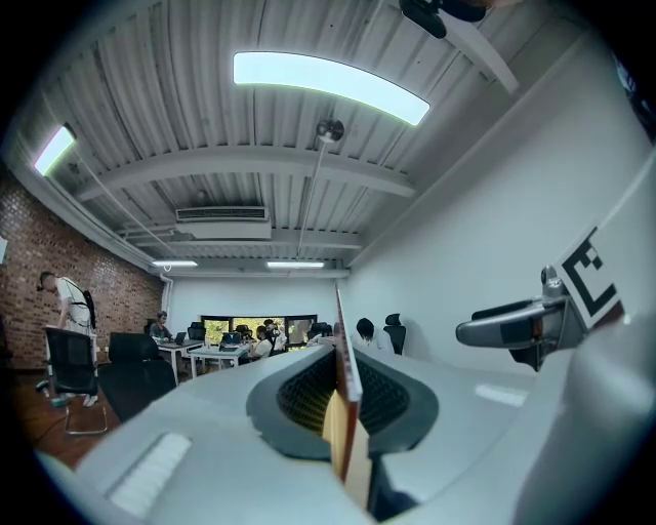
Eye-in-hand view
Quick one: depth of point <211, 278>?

The camera is 12 feet from point <211, 278>.

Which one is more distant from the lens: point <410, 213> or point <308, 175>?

The more distant is point <410, 213>.

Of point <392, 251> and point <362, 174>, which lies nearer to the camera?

Point <362, 174> sits closer.

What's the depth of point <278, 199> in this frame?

I'd say 7 feet.

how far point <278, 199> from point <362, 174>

Approximately 4 feet.

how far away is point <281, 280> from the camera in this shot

Close to 14 feet.

